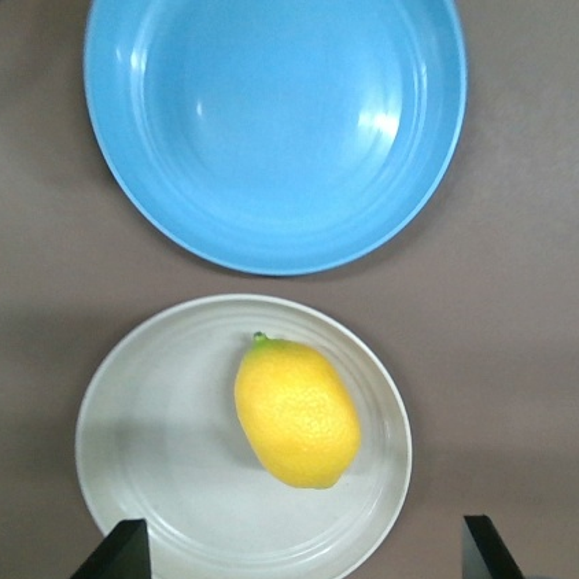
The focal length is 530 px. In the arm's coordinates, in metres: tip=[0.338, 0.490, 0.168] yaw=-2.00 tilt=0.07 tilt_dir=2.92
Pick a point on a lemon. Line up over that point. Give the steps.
Lemon: pixel (297, 413)
Spot straight below the gripper: (315, 409)
Gap right in the image ≈ -0.009 m
Gap up in the image ≈ -0.001 m
Image right, in the arm's axes = (cos(yaw), sin(yaw)) = (cos(-2.00), sin(-2.00)) = (-0.416, -0.909)
Image up, in the arm's axes = (-sin(yaw), cos(yaw)) = (0.909, -0.416)
Move = gap right × image right + gap up × image up = -0.009 × (-0.416, -0.909) + (-0.001) × (0.909, -0.416) = (0.003, 0.009) m
New position = tip + move = (0.338, 0.490) + (0.003, 0.009) = (0.341, 0.499) m
Length of the move = √(0.003² + 0.009²) = 0.009 m
Lined up before moving (within 0.02 m)? 0.009 < 0.02, so yes
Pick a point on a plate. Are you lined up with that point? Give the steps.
Plate: pixel (161, 474)
Spot straight below the gripper: (315, 409)
Gap right in the image ≈ -0.099 m
Gap up in the image ≈ -0.057 m
Image right, in the arm's axes = (cos(yaw), sin(yaw)) = (cos(-2.00), sin(-2.00)) = (-0.416, -0.909)
Image up, in the arm's axes = (-sin(yaw), cos(yaw)) = (0.909, -0.416)
Move = gap right × image right + gap up × image up = -0.099 × (-0.416, -0.909) + (-0.057) × (0.909, -0.416) = (-0.011, 0.114) m
New position = tip + move = (0.338, 0.490) + (-0.011, 0.114) = (0.327, 0.604) m
Length of the move = √((-0.011)² + 0.114²) = 0.115 m
Lined up (within 0.02 m)? 0.115 ≥ 0.02, so no
